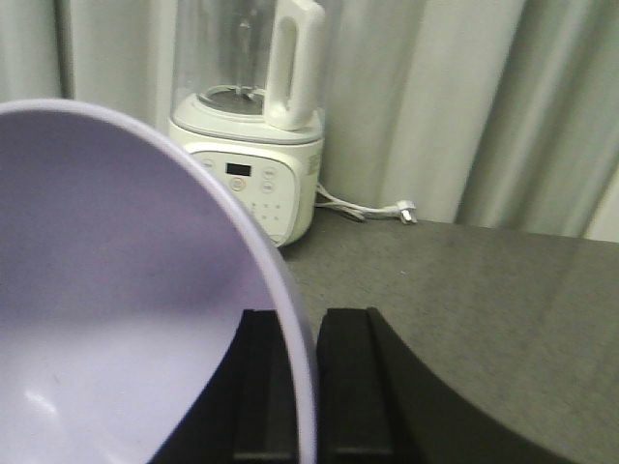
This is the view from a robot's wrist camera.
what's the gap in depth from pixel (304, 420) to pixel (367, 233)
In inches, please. 26.2 in
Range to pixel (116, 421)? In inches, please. 6.1 in
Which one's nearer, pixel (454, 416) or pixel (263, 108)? pixel (454, 416)
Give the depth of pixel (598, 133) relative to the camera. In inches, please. 29.9 in
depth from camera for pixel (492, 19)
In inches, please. 26.4 in
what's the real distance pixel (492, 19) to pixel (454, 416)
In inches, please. 28.0 in
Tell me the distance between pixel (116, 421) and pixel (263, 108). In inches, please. 19.4 in
